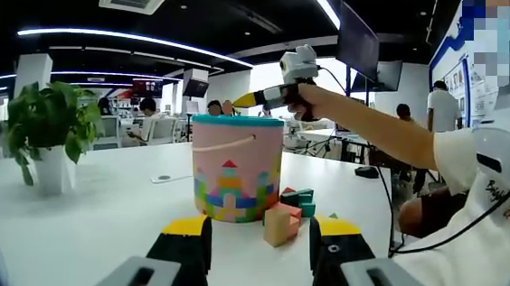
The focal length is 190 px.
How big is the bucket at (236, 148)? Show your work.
Physical size ≈ 17.0 cm
Edges: (193, 167), (279, 171)
Apparent size = sqrt((279 - 193)^2 + (171 - 167)^2) = 86 px
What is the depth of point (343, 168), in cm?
75.7
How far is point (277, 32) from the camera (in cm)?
389.5
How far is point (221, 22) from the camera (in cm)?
342.2
